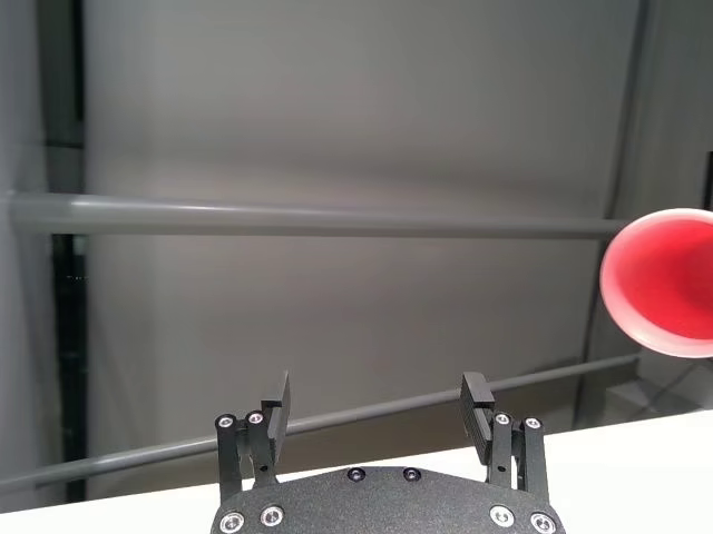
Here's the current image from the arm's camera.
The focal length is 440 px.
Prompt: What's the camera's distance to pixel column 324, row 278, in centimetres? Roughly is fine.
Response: 88 cm

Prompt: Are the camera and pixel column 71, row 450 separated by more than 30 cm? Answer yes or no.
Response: yes

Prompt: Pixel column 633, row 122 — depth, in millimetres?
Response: 1188 mm

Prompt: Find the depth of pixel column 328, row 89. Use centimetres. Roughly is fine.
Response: 81 cm

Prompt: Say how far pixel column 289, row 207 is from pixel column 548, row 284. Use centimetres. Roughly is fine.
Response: 82 cm

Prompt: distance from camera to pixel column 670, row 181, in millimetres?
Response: 1310 mm

